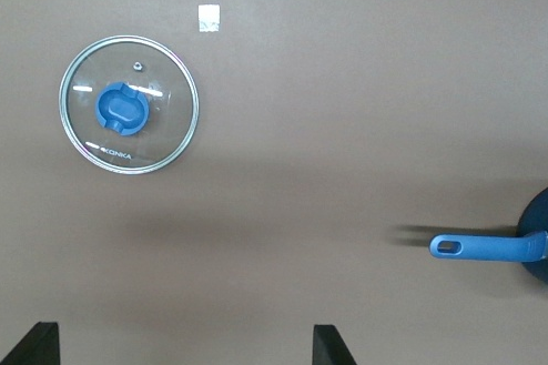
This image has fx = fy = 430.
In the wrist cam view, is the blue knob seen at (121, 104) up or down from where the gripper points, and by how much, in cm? up 10.9
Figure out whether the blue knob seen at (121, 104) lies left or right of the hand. left
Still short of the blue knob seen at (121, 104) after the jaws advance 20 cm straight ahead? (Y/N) Y
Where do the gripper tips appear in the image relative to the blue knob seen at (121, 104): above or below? below
